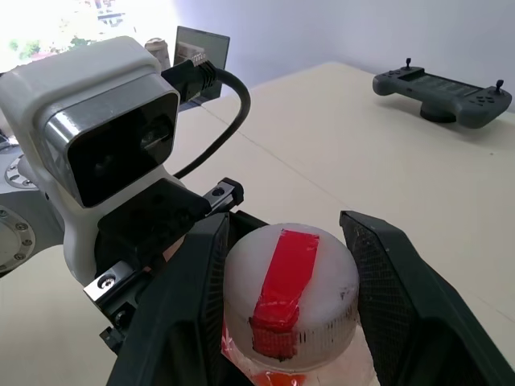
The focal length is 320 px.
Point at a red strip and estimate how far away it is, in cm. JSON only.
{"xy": [274, 318], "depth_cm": 7.2}
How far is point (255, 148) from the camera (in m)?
0.52
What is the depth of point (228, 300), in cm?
8.0
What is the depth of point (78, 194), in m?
0.11
